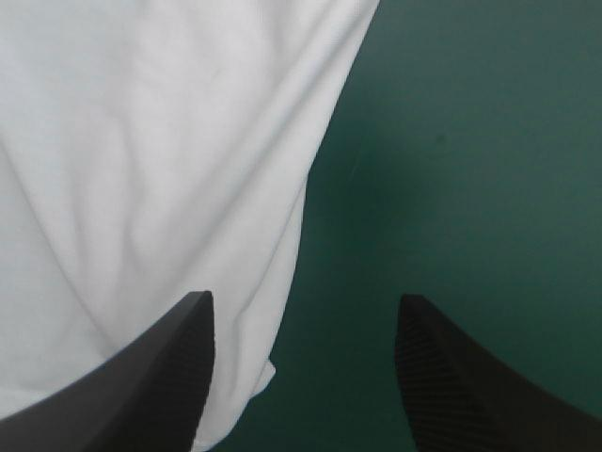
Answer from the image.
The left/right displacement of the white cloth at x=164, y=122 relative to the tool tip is 6.0 centimeters to the left.
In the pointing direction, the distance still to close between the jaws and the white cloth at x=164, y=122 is 9.6 centimeters.
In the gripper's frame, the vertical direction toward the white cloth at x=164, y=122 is up.
